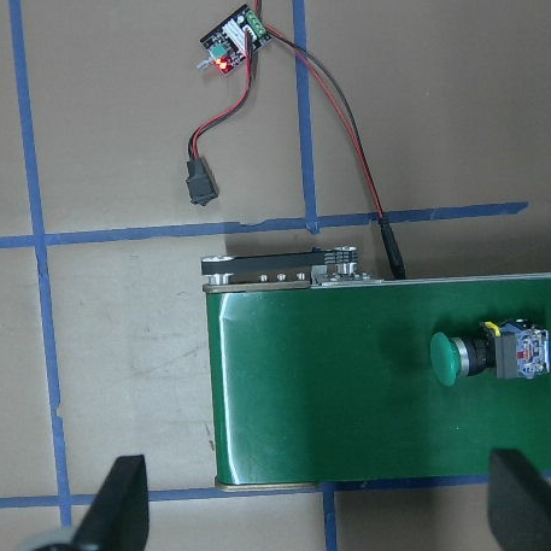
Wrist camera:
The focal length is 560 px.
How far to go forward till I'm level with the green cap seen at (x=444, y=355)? 23.7 centimetres
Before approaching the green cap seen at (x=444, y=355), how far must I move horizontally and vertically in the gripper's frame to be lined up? right 11.0 centimetres, then down 3.4 centimetres
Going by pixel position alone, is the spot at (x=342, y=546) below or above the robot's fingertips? below
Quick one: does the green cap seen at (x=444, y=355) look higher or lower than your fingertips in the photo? higher
